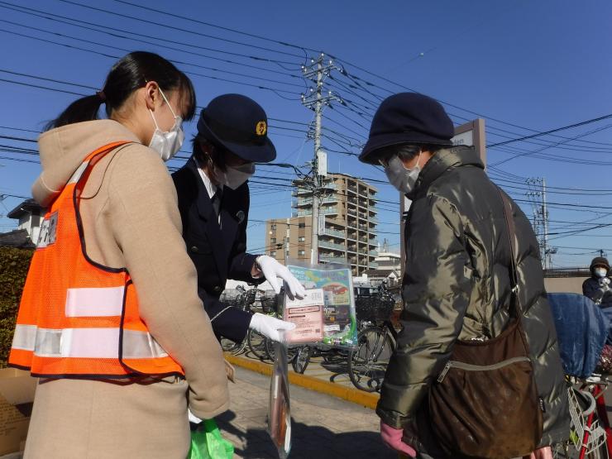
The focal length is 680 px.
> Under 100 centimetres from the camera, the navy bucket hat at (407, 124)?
no
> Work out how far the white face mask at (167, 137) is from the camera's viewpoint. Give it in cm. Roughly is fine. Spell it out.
one hundred seventy-six centimetres
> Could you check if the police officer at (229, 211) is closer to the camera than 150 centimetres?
no
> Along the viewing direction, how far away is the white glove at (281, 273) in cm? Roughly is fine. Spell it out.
two hundred thirty centimetres
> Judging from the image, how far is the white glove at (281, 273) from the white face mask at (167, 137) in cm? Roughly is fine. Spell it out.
seventy-two centimetres
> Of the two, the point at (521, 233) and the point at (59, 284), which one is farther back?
the point at (521, 233)
